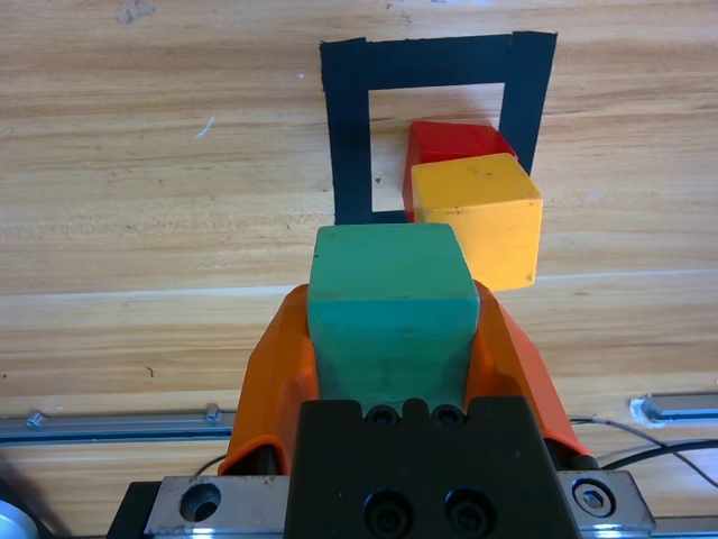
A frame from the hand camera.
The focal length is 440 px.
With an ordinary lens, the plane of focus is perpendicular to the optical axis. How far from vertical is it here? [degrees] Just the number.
55

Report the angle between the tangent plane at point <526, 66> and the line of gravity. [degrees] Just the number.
90

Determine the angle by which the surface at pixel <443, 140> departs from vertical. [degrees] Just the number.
2

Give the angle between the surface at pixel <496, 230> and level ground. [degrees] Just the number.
0

